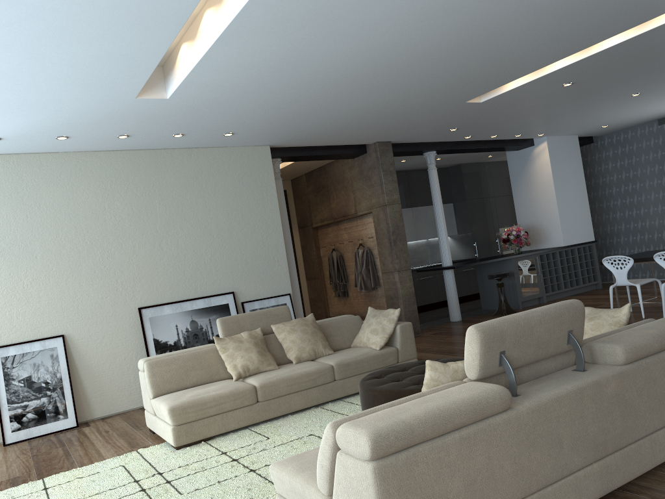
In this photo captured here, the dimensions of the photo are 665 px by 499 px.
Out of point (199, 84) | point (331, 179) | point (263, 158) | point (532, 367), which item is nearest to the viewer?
point (532, 367)

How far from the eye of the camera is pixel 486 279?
10.5 m

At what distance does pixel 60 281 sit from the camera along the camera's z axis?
20.7 feet

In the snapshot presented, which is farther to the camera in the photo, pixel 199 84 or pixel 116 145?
pixel 116 145

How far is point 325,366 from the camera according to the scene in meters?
5.40

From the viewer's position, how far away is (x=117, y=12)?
344 centimetres

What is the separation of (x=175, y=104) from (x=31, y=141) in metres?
1.67

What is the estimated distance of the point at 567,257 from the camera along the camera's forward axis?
10.7 metres

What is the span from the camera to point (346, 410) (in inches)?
198

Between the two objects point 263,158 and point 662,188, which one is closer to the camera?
point 263,158

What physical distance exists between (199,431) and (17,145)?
11.6ft

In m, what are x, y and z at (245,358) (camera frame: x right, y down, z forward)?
(-0.81, 1.02, 5.36)

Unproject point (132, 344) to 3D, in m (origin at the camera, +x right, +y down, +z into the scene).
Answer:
(-2.31, 1.09, 6.63)

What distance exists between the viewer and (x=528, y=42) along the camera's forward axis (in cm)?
515

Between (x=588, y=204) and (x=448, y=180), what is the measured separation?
9.96 ft

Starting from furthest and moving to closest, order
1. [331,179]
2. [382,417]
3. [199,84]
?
[331,179]
[199,84]
[382,417]

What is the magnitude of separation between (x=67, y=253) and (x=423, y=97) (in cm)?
434

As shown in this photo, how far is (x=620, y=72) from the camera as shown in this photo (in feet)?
22.1

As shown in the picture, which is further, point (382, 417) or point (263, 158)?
point (263, 158)

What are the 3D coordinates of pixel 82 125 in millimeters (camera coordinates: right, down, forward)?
(-2415, -1200, 5556)

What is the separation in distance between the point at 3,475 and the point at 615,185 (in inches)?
443

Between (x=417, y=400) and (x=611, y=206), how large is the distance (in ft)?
35.3

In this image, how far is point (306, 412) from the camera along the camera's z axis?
5.18m
